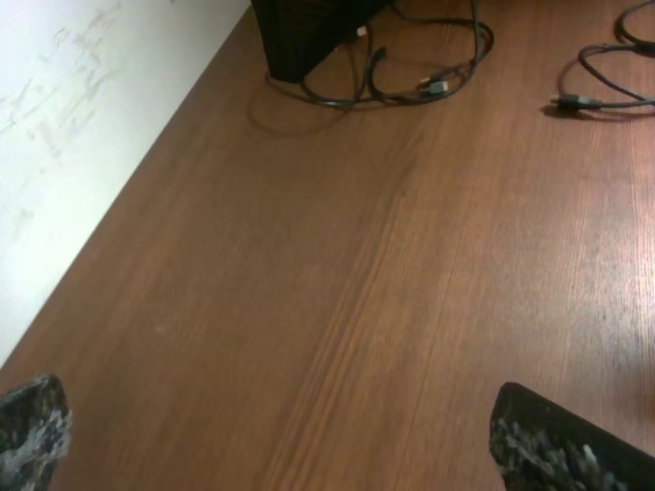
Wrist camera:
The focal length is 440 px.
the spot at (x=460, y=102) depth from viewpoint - 60 cm
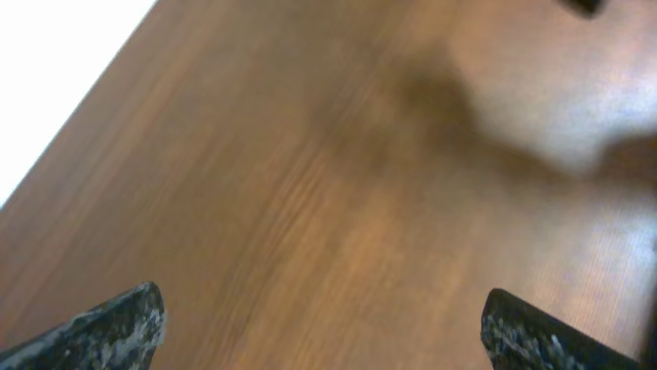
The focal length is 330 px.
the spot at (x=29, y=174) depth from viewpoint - 49 cm
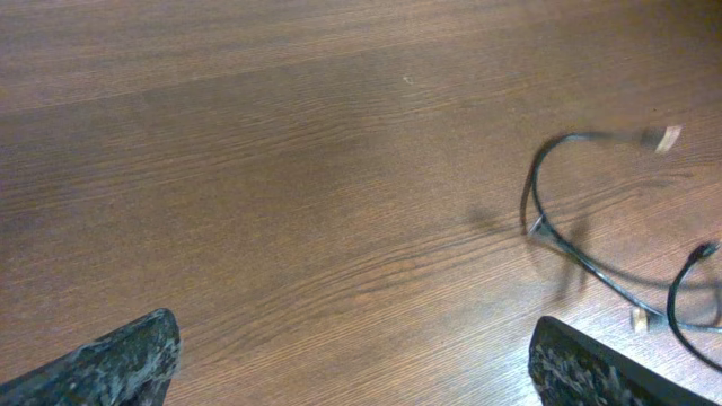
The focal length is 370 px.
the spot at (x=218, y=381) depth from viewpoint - 30 cm
